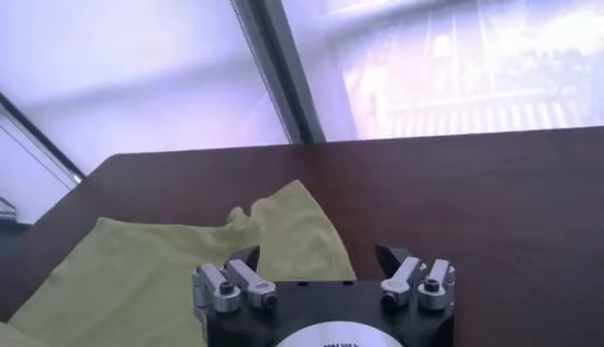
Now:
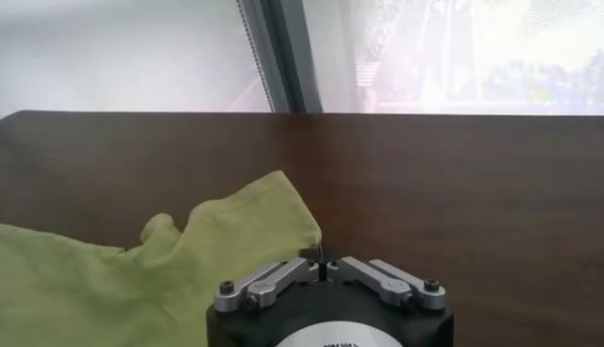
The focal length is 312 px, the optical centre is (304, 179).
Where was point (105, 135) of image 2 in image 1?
[170, 167]
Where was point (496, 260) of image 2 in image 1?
[411, 229]
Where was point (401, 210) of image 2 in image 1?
[366, 207]
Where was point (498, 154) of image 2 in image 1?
[426, 170]
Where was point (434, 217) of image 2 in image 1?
[384, 209]
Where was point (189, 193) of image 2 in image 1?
[240, 205]
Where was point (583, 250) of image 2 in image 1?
[454, 221]
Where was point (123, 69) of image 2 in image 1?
[174, 115]
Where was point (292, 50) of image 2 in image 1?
[299, 98]
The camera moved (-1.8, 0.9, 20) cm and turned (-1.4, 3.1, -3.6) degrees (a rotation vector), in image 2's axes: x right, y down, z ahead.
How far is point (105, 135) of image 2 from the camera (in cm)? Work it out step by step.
In image 1: (170, 167)
Lens distortion: small
With the camera's turn undone = (170, 167) rotated by (1.4, -3.1, 3.6) degrees = (151, 150)
Shift in x = 151 - 105 = 46 px
Pixels from centre = 151 - 304 = -153 px
Depth = (focal length * move right - pixels from centre * move ahead) / shift = (312 * (-1.8) - (-153) * 20) / 46 = (-561.6 - (-3060)) / 46 = 2498.4 / 46 = 54.3 cm
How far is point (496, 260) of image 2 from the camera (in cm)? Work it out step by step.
In image 1: (411, 229)
Lens distortion: small
With the camera's turn undone = (411, 229) rotated by (1.4, -3.1, 3.6) degrees = (389, 226)
Shift in x = 389 - 496 = -107 px
Pixels from centre = 389 - 304 = 85 px
Depth = (focal length * move right - pixels from centre * move ahead) / shift = (312 * (-1.8) - 85 * 20) / (-107) = (-561.6 - 1700) / (-107) = -2261.6 / (-107) = 21.1 cm
